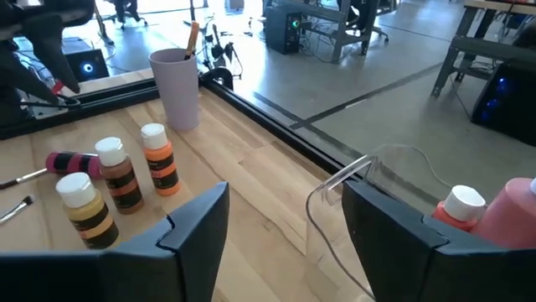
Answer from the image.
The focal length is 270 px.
**Question:** How do the small orange-banded bottle located at (159, 149) and the small white cap located at (75, 188) compare, which is closer to the camera?
**Answer:** the small white cap

**Question:** Please check if the small orange-banded bottle located at (159, 149)'s width goes beyond 0.6 in.
**Answer:** Yes.

